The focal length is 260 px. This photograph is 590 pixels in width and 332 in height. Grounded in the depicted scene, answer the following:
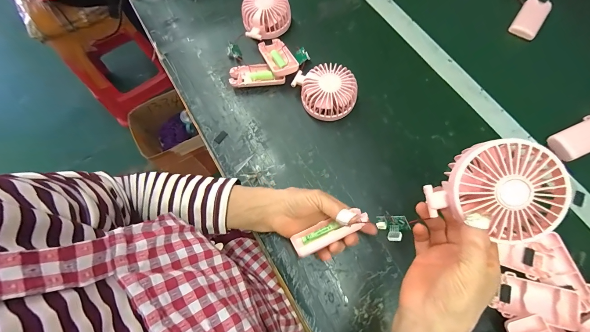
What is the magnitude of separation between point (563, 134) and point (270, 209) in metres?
0.468

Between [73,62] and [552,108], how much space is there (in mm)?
1354

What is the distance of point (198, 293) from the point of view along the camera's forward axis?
0.235 metres

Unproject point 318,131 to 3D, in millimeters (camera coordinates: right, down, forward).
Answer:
(37, -55, 427)

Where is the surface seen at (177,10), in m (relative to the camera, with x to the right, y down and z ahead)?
(-0.229, -0.303, 0.513)

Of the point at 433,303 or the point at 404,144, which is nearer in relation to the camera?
the point at 433,303

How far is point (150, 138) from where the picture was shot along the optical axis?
0.981 meters

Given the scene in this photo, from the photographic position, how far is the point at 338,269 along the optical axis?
0.360 metres

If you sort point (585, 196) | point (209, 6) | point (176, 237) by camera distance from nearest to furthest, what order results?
point (176, 237)
point (585, 196)
point (209, 6)

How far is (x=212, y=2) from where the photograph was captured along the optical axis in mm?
523

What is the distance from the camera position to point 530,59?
0.545 metres

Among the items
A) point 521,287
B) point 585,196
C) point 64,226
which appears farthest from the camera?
point 585,196

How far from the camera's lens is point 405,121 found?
1.410ft

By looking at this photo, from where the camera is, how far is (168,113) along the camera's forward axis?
95.7 cm

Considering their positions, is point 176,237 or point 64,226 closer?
point 64,226

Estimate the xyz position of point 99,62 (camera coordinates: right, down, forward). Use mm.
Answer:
(-891, -474, 1198)

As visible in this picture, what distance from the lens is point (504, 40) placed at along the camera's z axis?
556 millimetres

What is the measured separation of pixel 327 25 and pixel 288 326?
51.9cm

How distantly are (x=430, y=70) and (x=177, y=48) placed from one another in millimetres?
461

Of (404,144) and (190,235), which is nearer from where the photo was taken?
(190,235)

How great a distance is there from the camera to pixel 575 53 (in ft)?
1.659

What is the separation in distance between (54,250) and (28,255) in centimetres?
1.2

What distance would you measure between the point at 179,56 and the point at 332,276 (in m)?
0.461
